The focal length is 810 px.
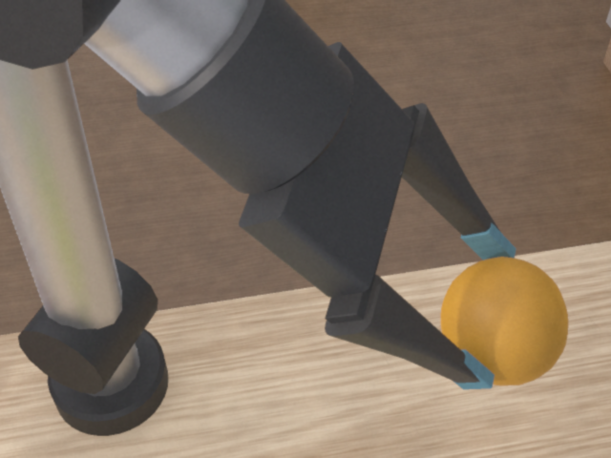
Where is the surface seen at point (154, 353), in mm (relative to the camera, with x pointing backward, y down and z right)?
(-742, 114, -138)

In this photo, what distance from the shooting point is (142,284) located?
680 mm

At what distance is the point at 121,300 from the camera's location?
66.1cm

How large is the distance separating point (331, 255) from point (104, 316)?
0.34 metres

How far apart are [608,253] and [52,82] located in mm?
622

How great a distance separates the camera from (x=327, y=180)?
0.36 meters

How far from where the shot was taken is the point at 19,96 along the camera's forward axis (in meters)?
0.46

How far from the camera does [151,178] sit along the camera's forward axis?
1.95m

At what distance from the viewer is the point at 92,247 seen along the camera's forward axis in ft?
1.90

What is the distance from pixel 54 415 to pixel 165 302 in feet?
3.16

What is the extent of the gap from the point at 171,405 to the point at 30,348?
0.482 feet

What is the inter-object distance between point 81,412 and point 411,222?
4.062 ft

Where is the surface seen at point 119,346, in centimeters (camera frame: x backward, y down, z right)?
(-65.8, 9.5, -15.0)

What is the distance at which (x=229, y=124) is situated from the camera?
1.042ft

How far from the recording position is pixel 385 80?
2.19m

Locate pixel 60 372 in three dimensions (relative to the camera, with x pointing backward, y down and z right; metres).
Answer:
(-0.669, 0.118, -0.202)

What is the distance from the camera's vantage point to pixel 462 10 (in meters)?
2.41

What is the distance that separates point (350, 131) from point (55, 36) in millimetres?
146

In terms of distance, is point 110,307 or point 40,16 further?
point 110,307
